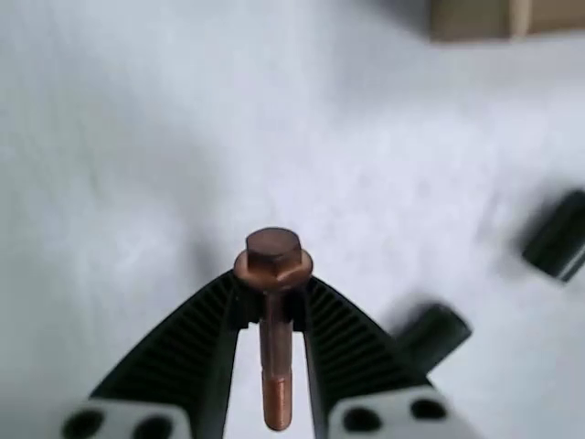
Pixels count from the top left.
- Please give distance of the surface at column 298, row 162 from the copper bolt near column 271, row 316. Tell me briefly.
- Around 2.3 in, point to point.
- how much further is the surface at column 88, row 313 than the surface at column 298, row 162 from the cam
Tell me briefly.
- Close to 0.9 in.
- For this image, is the camera closer to the copper bolt near column 271, row 316 or not, when compared with the surface at column 560, row 135? Return a boolean.
- True
- Is it more than 3 in from the camera to the surface at column 404, row 38? Return a boolean.
- True
- Is the surface at column 293, row 267 at less than 2.3 in from the camera? Return a boolean.
- False
- Find out if the surface at column 186, row 364 is farther than 1.9 in from the camera
Return a boolean.
- True
